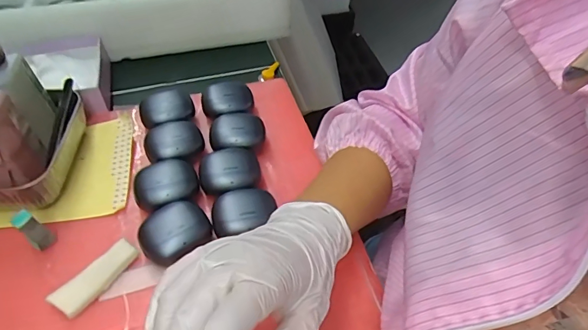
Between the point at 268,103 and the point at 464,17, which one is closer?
the point at 464,17

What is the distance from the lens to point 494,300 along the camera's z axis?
21.1 centimetres

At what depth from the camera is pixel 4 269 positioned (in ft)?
1.108

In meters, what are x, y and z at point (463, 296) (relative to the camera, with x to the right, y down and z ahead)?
(0.092, 0.071, 0.222)

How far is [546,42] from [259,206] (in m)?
0.237

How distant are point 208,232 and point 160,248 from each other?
0.040 m

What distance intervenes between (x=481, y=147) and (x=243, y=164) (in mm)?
217

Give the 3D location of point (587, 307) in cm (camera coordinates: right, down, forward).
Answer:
(13.5, 6.6, 18.9)

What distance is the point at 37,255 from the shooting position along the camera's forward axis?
1.140 feet

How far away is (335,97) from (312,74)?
0.531ft

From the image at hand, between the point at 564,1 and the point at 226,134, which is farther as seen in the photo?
the point at 226,134

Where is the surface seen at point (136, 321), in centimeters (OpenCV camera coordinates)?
(-12.1, 12.0, 31.3)

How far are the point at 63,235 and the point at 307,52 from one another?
4.307ft

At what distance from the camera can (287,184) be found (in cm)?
40.8

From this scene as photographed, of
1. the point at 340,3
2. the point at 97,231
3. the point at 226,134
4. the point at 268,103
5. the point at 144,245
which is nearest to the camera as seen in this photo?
the point at 144,245

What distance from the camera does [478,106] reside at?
0.750 feet

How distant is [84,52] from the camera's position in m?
0.517

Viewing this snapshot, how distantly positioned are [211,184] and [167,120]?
0.101 metres

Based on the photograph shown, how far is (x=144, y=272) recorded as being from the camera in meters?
0.339

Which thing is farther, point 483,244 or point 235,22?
point 235,22

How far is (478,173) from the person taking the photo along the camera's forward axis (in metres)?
0.232

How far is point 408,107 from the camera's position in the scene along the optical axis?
355mm

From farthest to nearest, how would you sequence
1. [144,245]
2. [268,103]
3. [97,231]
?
[268,103] → [97,231] → [144,245]
